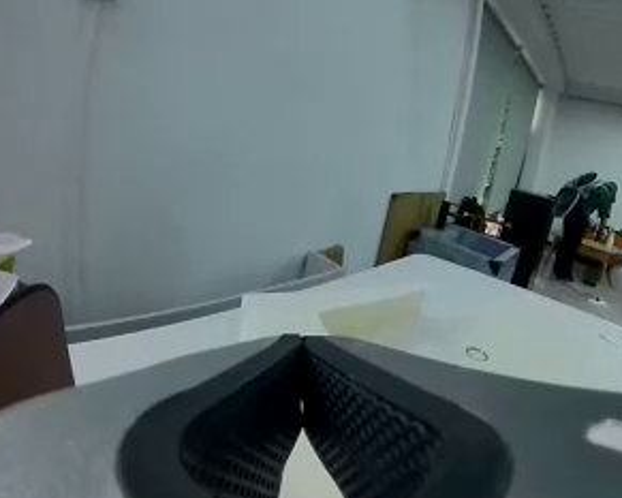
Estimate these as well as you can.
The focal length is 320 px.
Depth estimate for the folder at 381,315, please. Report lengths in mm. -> 363 mm
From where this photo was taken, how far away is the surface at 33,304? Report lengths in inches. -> 5.7 in
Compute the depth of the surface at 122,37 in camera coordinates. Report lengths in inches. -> 22.3 in
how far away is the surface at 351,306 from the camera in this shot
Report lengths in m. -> 0.327 m
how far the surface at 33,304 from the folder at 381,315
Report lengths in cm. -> 31.8 cm
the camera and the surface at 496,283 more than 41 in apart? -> no
